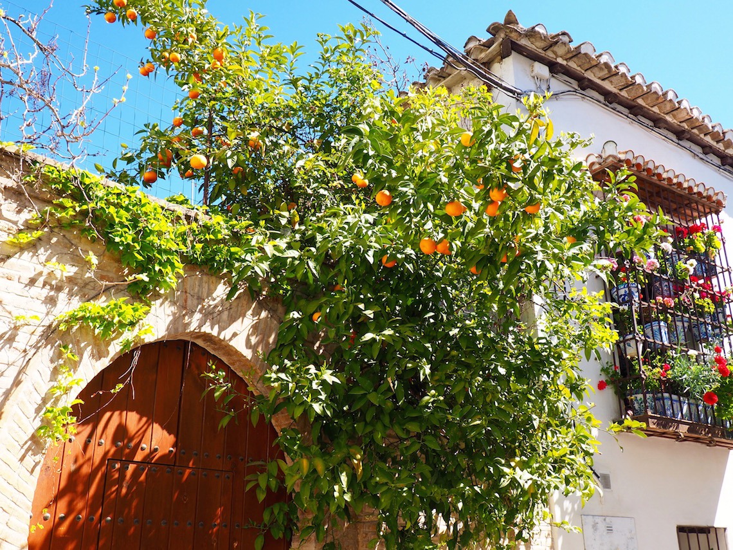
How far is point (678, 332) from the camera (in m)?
6.58
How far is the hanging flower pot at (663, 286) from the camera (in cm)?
665.6
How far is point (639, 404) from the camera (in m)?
5.95
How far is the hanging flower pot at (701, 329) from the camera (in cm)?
685.9
